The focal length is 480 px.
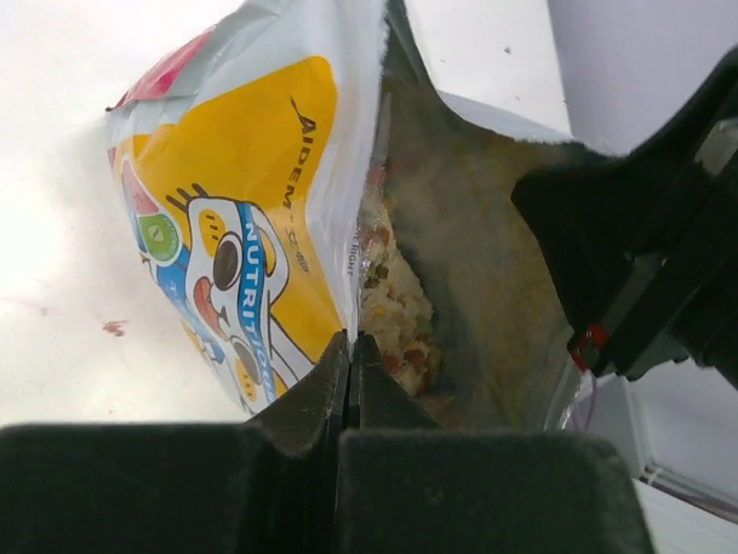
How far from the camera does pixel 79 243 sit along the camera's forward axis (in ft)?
1.205

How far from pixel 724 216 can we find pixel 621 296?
0.124 feet

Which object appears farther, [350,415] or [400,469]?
[350,415]

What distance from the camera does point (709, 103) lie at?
0.114 m

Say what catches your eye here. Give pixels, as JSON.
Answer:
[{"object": "yellow cartoon-printed wall", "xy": [246, 194]}]

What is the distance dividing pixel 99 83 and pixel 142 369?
0.747 feet

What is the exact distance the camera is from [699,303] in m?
0.119

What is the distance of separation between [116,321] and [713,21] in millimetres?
627

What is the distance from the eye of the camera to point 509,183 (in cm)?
20.5

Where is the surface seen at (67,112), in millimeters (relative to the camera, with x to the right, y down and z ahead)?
(-226, -123, 357)

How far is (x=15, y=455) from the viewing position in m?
0.033

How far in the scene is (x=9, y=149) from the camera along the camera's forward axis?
1.123 feet

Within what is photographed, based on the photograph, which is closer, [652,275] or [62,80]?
[652,275]

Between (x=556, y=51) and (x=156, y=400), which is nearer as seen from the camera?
(x=156, y=400)

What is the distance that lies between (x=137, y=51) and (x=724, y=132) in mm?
401

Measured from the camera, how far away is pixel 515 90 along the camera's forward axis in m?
0.557

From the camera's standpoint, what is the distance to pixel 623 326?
0.460ft

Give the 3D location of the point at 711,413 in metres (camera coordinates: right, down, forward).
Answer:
(0.473, 0.189, 0.637)
